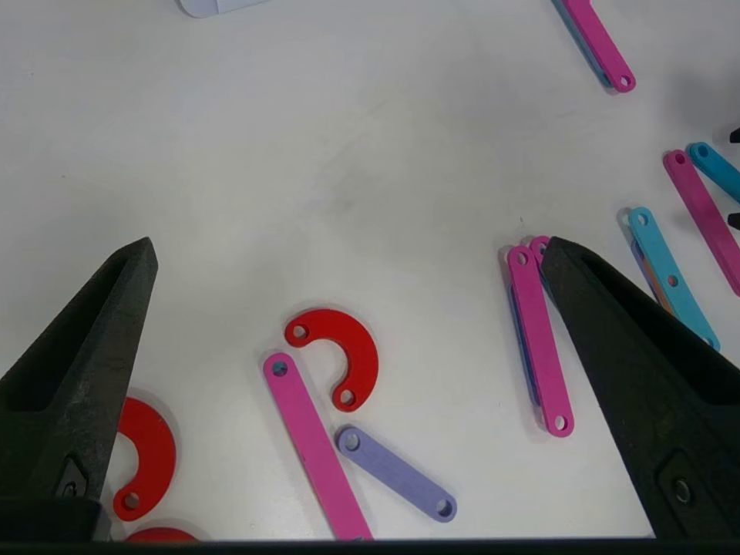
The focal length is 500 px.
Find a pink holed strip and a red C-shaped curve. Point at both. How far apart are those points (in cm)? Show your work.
Pink holed strip: at (298, 413), depth ~ 29.9 cm
Red C-shaped curve: at (144, 426), depth ~ 28.3 cm
Difference in the image plane ~ 8.8 cm
Depth difference = 29.9 - 28.3 = 1.6 cm
Straight-line distance = sqrt(difference in the image plane**2 + depth difference**2) = sqrt(8.8**2 + 1.6**2) = 8.9 cm
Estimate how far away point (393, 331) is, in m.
0.33
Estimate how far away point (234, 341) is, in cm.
31.0
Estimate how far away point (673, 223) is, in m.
0.39
